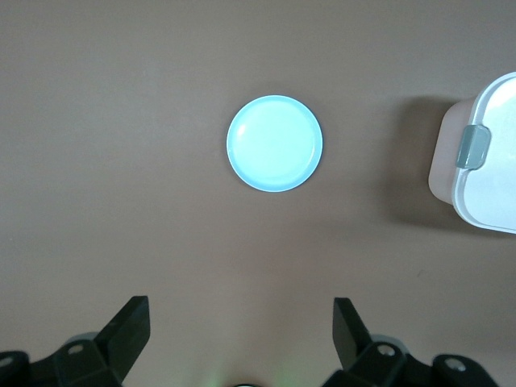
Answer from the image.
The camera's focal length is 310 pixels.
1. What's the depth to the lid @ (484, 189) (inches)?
Approximately 18.7 in.
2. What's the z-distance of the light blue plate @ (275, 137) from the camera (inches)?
Approximately 24.2 in.
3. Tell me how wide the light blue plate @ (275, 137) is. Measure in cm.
Approximately 18.6 cm.
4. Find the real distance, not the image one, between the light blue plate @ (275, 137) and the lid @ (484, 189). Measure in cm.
Approximately 36.1 cm.
